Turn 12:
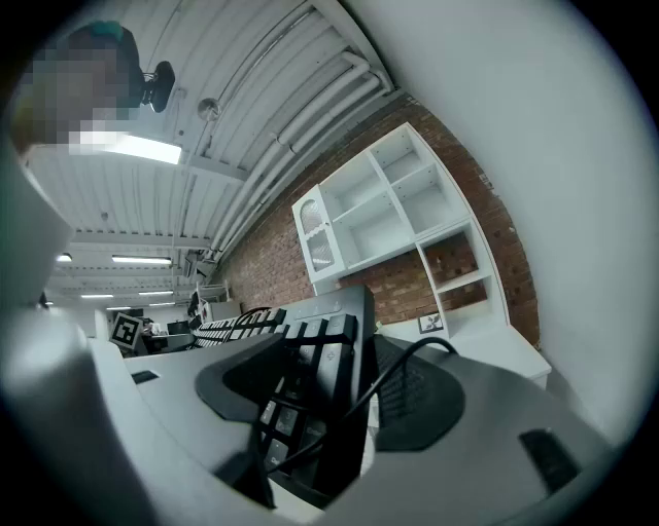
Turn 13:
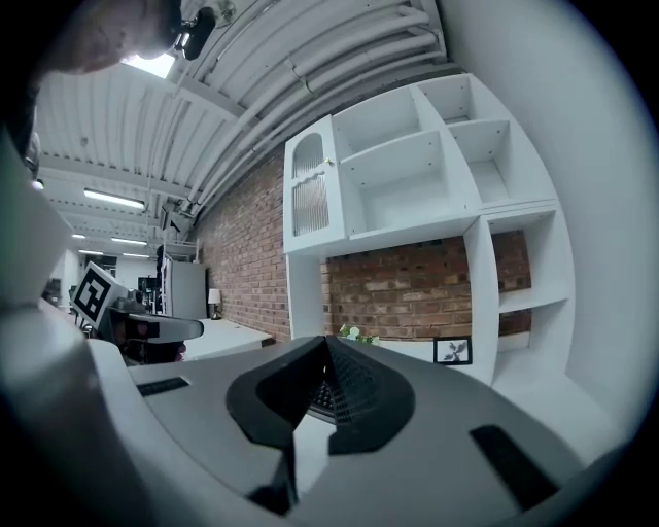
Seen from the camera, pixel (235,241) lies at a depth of 155 cm.
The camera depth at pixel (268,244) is 121 cm.
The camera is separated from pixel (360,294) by 78 cm.
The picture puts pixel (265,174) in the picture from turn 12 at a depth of 159 cm.
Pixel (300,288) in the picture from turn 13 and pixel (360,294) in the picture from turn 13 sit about 31 cm from each other.
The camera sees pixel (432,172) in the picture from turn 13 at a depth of 57 cm.
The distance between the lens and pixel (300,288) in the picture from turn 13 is 68 cm.
